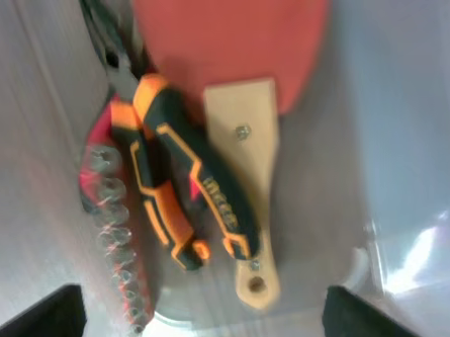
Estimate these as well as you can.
Suppose you drive the end effector forward by 200 millimeters. Would you still come up short of the wooden handle at (240, 101)? Return a boolean. -> False
How far left or right should I steer the arm to line up with the wooden handle at (240, 101)? -> Right 20 millimeters
I'm trying to aim at the pliers at (153, 131) — tell me the sideways and up/down shift. -> Left 24 millimeters / up 25 millimeters
Figure out if the end effector must move up or down in its own image frame to point at the wooden handle at (240, 101). -> Up
Is the pliers at (153, 131) beyond where the jaws end up after a 54 millimeters advance along their pointing direction? Return a boolean. -> True
